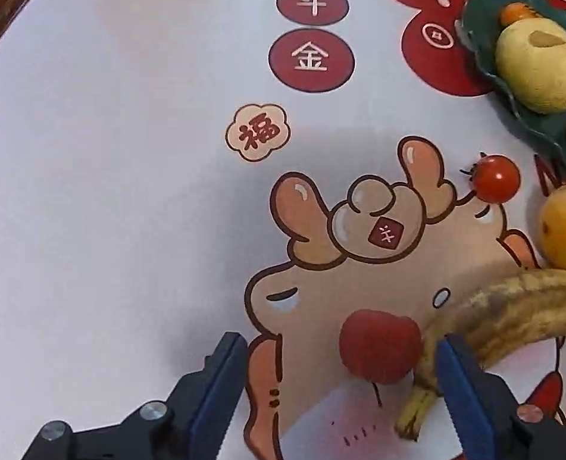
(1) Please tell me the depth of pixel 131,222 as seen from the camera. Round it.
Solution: The camera sees pixel 131,222 at a depth of 0.18 m.
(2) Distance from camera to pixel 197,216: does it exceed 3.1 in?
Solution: yes
